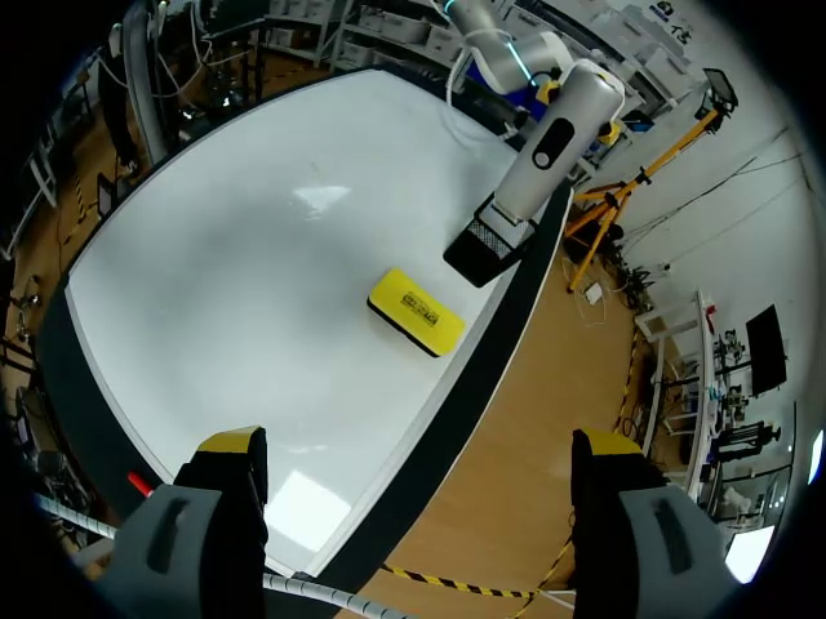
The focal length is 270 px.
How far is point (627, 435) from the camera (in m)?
1.49
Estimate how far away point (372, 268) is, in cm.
32.9
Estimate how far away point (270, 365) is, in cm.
25.3
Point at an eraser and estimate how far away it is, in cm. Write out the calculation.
Position in the image: (417, 310)
Endpoints: (378, 282), (457, 346)
Size in the image = √((457 - 378)² + (346 - 282)²) = 102 px
True size ≈ 11.4 cm
Depth = focal length × true size / size in the image = 270 × 11.4 / 102 = 30.2 cm
